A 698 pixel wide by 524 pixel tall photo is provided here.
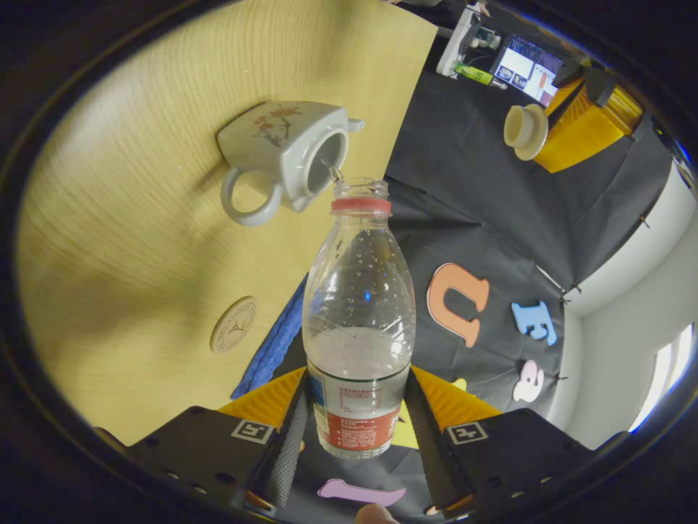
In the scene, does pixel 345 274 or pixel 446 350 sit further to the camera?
pixel 446 350

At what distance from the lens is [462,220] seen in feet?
2.638

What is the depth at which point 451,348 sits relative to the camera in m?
0.710

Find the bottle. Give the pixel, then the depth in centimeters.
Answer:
(358, 319), 10.0 centimeters

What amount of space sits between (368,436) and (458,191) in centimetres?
93.9

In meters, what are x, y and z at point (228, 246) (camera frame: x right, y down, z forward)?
(-0.116, -0.020, 0.211)

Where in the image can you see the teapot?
(283, 149)

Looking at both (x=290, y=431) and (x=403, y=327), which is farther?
(x=403, y=327)

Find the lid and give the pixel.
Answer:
(524, 131)

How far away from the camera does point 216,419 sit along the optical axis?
2.39 inches

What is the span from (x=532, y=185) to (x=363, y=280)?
1.080 metres

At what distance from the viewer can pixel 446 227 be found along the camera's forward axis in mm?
799

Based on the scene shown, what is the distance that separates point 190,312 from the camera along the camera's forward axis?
0.631ft

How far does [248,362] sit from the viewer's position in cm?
37.7

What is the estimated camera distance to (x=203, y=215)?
160 millimetres

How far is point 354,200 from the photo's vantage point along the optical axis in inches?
4.30

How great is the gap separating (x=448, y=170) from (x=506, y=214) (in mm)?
317

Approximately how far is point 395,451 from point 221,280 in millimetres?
689

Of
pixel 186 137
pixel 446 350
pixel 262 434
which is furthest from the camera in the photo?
pixel 446 350

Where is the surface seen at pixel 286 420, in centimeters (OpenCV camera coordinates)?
(-2.6, 7.2, 7.4)

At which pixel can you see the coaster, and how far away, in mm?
[233, 325], 280 mm
